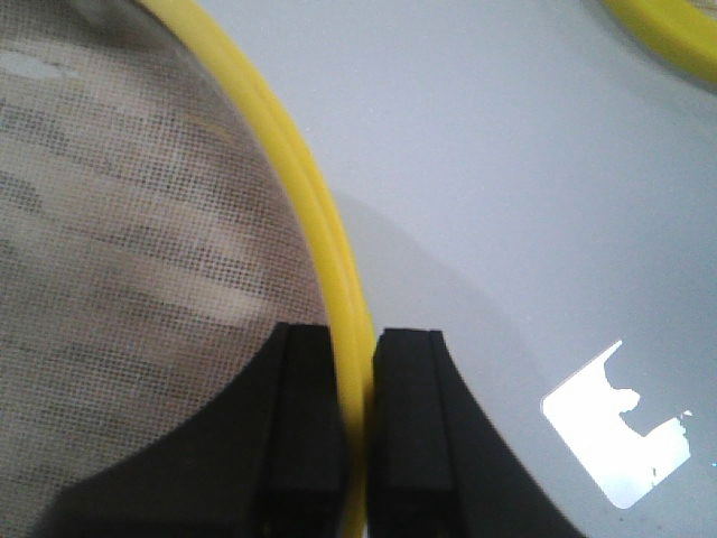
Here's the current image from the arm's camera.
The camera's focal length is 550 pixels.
Please report the distance between the lens and the point at (x=58, y=446). (in centimetres) No need to be exact. Answer in JSON.
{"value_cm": 15}

For this image, determine the depth of the point at (x=564, y=450). (in centimetres) No need to be exact. Answer in JSON.
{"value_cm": 23}

Would you say the point at (x=39, y=185) lies more than 6.6 centimetres from where the camera is? Answer in JSON.
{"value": true}

What depth does the camera see the point at (x=323, y=344) at? (in centimetres) No need to be exact. Answer in JSON.
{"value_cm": 11}

what depth is the point at (x=89, y=75) at
(in centimetres) No need to be exact. Answer in JSON.
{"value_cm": 15}

